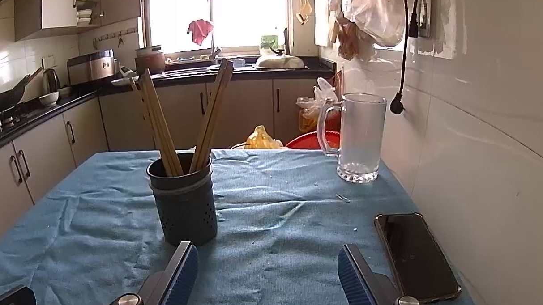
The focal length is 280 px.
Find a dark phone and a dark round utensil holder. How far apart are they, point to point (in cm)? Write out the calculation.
Dark phone: pixel (422, 271), depth ≈ 27.5 cm
Dark round utensil holder: pixel (183, 200), depth ≈ 30.8 cm
Offset in the image plane ≈ 29.3 cm
Depth offset = 30.8 - 27.5 = 3.3 cm
Total distance = sqrt(offset in the image plane^2 + depth offset^2) = sqrt(29.3^2 + 3.3^2) = 29.5 cm
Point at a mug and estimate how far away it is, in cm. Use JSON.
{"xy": [362, 111], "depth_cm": 43.1}
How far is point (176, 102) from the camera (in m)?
1.486
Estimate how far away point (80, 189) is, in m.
0.467
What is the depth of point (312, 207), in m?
0.414
